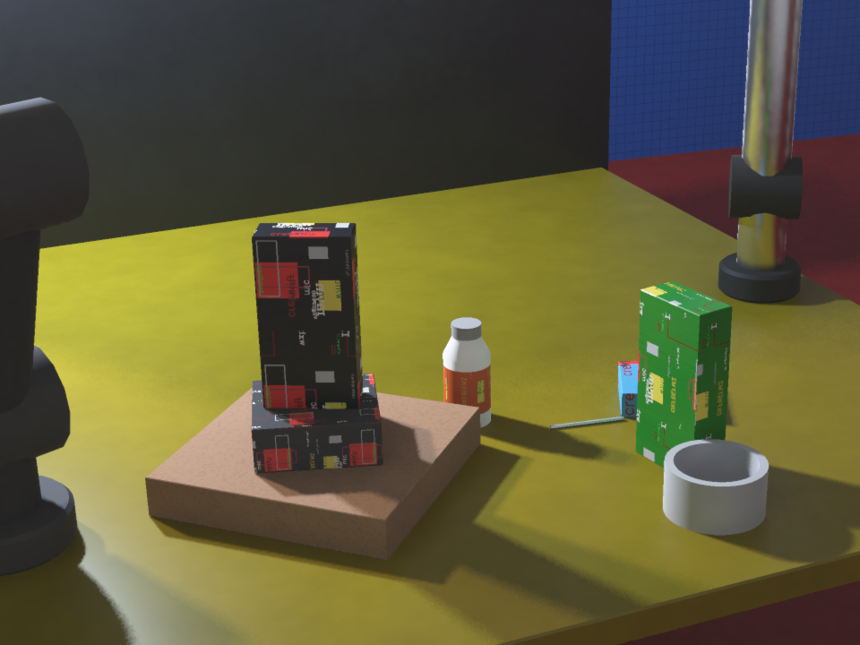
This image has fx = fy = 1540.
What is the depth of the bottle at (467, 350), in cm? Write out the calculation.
Physical size ≈ 8.8 cm
Opposite edges: (467, 317), (467, 405)
Size in pixels = 405 − 317 = 88 px
Depth = focal length × physical size / size in pixels = 1540 × 8.8 / 88 = 154.0 cm
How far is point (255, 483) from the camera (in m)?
1.375
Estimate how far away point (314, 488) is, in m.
1.363
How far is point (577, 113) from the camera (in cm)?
234.9
